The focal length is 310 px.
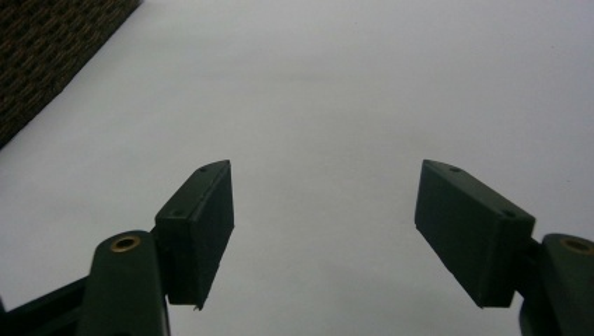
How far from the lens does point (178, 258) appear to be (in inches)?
2.76

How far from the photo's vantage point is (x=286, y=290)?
0.169m

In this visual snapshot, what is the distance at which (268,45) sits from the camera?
299 mm

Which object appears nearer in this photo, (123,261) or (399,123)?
(123,261)

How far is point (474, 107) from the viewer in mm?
203

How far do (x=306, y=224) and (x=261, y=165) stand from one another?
0.193 feet

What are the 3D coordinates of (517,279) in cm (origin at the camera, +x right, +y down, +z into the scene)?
(5.1, 2.6, 7.0)

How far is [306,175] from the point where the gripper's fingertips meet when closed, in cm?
9.5

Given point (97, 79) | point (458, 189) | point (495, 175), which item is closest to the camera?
point (458, 189)

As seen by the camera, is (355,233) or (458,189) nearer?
(458,189)

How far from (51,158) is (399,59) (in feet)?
1.118

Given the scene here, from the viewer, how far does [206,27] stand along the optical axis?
352 millimetres

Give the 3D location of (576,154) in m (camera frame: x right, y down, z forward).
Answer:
(0.159, -0.008, 0.170)

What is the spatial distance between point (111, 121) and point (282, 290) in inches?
9.96

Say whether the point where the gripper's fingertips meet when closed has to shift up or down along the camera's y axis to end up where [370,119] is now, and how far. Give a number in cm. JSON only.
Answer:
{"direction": "up", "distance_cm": 4.4}

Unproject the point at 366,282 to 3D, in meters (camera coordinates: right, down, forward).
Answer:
(0.037, 0.060, 0.161)

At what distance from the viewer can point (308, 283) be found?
6.62 inches

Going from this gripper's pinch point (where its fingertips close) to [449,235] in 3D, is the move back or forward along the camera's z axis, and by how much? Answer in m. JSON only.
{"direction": "back", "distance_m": 0.027}

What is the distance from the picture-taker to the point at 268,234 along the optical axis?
19.1 cm

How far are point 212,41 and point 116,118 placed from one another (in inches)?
5.05

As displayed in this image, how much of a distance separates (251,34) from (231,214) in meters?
0.267

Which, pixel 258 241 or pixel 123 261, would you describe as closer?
pixel 123 261

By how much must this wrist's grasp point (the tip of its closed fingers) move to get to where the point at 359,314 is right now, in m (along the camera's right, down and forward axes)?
(0.023, 0.066, 0.041)

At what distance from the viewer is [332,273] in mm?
168

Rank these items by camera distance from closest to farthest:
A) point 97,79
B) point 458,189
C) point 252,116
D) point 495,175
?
point 458,189 < point 495,175 < point 252,116 < point 97,79

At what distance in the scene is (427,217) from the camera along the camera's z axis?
0.317 feet

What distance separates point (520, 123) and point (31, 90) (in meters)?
0.471
